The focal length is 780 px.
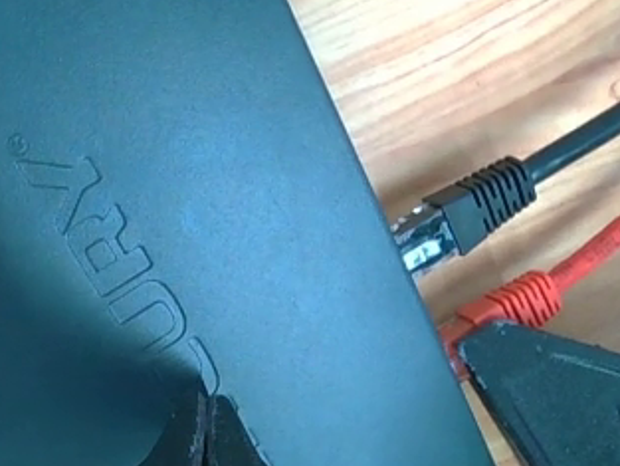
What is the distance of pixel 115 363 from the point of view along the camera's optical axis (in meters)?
0.14

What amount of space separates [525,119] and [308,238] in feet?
0.25

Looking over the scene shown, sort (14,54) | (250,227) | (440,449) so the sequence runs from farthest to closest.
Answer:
1. (440,449)
2. (250,227)
3. (14,54)

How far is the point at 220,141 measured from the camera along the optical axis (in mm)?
138

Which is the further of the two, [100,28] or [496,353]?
[496,353]

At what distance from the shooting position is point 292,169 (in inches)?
5.70

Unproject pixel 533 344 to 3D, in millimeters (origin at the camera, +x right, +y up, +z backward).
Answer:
(49, -25, -178)

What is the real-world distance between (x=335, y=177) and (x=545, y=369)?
0.07 m

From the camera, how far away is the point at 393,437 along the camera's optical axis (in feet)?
0.53

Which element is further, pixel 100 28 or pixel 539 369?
pixel 539 369

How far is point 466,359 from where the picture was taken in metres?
0.18

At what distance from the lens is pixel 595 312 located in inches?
8.51

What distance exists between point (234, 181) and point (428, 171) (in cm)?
6.2

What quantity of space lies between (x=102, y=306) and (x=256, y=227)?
32mm

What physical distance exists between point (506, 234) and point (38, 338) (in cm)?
11.9

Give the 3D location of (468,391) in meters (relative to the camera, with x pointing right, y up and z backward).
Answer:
(0.040, -0.041, -0.202)

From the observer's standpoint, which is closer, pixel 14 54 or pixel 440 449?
pixel 14 54

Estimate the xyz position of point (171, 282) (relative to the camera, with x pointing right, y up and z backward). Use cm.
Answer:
(-2.5, -0.9, -13.9)

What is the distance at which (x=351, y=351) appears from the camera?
156 millimetres

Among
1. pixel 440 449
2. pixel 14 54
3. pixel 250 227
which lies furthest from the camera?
pixel 440 449

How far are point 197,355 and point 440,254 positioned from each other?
5.8 cm

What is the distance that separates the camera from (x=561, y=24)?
7.67 inches

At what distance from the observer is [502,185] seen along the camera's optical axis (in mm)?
174
